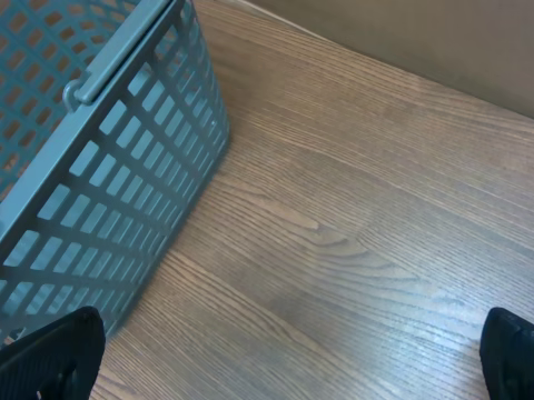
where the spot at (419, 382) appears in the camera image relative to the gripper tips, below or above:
Below
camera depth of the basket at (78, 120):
22.2 cm
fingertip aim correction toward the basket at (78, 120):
Left 12.8 cm; up 1.9 cm
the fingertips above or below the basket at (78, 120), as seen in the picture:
Below
